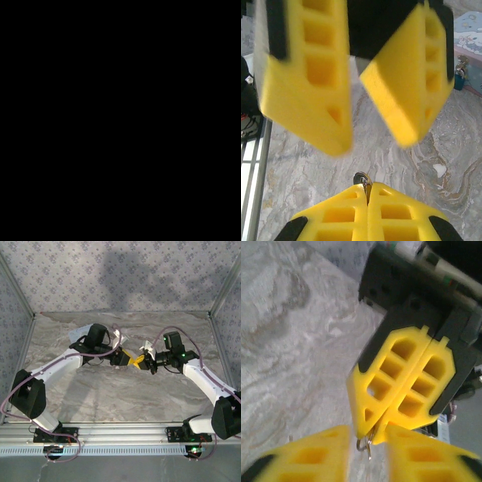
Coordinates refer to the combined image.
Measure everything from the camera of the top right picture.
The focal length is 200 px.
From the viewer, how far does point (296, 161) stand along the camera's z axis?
0.363m

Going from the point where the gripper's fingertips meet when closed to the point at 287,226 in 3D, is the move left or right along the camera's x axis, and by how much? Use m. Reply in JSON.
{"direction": "left", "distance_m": 0.026}

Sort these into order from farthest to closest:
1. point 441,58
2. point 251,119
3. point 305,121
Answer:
1. point 251,119
2. point 441,58
3. point 305,121

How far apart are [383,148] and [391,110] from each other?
0.249m

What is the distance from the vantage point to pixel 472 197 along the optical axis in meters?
0.260

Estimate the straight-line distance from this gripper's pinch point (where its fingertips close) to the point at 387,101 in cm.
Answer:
4.6

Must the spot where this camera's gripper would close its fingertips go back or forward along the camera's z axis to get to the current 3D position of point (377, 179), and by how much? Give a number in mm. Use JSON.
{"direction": "forward", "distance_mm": 213}

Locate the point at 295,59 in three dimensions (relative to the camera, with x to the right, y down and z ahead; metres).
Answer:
(-0.019, -0.018, 0.058)

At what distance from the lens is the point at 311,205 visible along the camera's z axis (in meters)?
0.304

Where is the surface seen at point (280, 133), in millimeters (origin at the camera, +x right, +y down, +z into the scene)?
(-171, 28, 415)

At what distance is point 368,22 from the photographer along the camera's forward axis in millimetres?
113

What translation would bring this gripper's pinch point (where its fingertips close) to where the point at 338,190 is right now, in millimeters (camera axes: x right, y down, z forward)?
(-40, 75, 216)

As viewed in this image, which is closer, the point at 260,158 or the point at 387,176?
the point at 387,176

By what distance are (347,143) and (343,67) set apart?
2.6 centimetres

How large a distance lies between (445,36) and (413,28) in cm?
2.1

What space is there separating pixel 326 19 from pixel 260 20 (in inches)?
0.77

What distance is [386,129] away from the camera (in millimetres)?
360

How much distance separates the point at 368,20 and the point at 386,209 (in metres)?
0.099

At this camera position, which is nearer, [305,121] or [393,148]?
[305,121]

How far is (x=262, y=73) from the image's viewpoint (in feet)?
0.203

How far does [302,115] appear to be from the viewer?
6.5cm

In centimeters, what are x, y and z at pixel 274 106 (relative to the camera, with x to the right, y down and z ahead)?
(-2.9, -0.5, 6.6)

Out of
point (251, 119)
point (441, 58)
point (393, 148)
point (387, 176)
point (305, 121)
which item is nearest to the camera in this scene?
point (305, 121)

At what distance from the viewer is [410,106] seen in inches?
3.31

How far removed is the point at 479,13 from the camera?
15.38 inches

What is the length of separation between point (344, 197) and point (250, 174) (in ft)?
1.176
